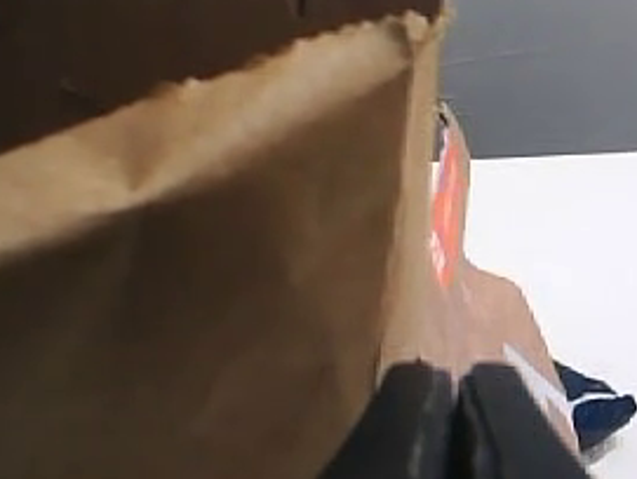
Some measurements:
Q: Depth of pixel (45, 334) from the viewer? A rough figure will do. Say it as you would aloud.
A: twelve centimetres
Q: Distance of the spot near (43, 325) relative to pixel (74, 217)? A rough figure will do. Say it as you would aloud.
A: one centimetre
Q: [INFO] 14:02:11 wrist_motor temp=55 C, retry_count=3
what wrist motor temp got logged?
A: 55 C
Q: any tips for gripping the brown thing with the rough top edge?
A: Pinch it gently near the rim so it doesn't crumple or tear.
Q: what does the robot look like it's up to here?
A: Possibly reaching toward a brown paper-like container
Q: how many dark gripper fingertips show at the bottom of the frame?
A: Two
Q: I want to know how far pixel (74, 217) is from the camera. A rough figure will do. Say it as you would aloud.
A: twelve centimetres
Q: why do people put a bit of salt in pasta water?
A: It seasons the pasta as it cooks.
